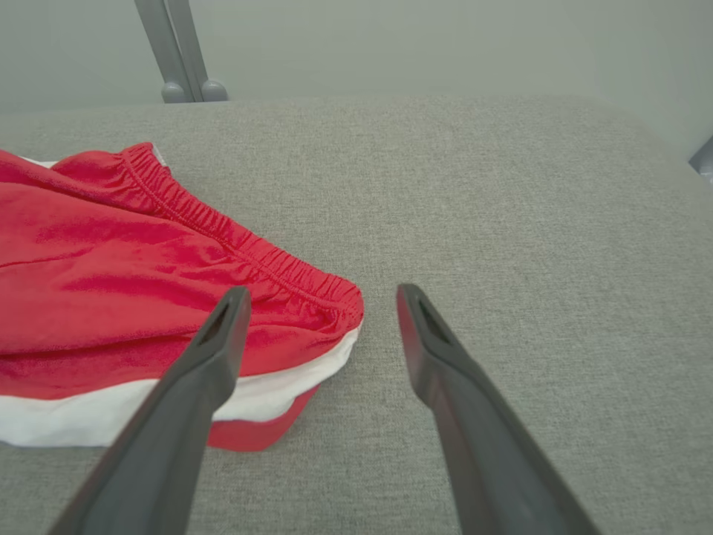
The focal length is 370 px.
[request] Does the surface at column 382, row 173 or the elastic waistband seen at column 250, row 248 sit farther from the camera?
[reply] surface at column 382, row 173
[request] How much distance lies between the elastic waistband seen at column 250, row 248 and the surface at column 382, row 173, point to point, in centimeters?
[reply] 12.3
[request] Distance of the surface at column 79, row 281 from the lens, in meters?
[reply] 0.162
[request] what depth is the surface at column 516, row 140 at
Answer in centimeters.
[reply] 31.8
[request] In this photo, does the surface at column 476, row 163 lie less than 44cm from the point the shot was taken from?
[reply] yes
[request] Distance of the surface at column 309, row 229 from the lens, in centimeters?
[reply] 23.7
